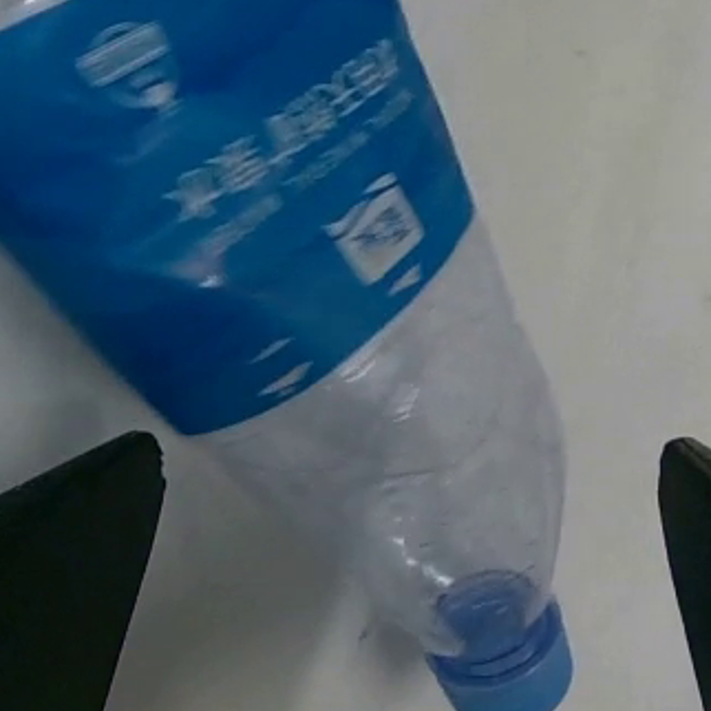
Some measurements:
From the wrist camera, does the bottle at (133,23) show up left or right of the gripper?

left

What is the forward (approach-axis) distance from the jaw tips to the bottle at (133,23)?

0.021 m

